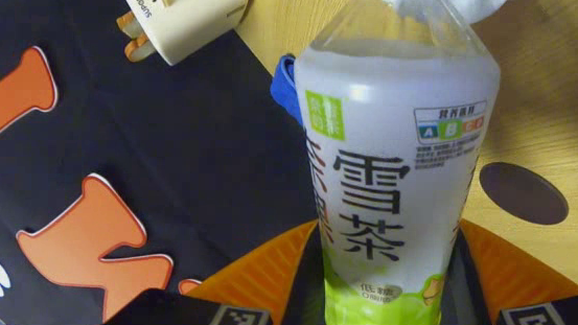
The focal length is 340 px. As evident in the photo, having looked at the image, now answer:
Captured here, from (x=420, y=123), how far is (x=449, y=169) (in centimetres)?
2.0

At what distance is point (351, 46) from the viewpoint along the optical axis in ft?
0.25

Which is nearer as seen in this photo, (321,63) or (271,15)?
(321,63)

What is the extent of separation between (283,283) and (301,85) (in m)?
0.07

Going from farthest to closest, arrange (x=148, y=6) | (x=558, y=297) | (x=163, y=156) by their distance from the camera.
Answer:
(x=163, y=156) > (x=148, y=6) > (x=558, y=297)

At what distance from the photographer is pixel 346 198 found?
94 mm

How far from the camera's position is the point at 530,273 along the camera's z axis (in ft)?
0.29

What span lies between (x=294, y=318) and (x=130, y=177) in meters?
0.55

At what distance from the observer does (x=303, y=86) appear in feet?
0.28

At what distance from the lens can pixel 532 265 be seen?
3.57 inches

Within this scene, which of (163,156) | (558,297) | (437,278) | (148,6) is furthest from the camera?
(163,156)

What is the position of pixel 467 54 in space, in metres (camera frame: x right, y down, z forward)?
(0.043, -0.029, 0.069)

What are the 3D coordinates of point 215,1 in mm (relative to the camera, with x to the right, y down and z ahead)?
(-107, -223, 380)

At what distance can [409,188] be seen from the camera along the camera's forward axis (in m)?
0.08

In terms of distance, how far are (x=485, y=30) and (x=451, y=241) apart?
15.3 centimetres

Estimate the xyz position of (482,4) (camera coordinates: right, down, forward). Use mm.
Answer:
(85, -79, 115)

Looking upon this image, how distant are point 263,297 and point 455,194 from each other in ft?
0.23

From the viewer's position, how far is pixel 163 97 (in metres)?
0.60

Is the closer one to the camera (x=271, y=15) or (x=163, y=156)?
(x=271, y=15)

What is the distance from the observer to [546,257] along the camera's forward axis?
0.29 metres

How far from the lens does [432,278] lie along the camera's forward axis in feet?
0.36

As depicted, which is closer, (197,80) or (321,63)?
(321,63)

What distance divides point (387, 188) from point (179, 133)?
0.56 m
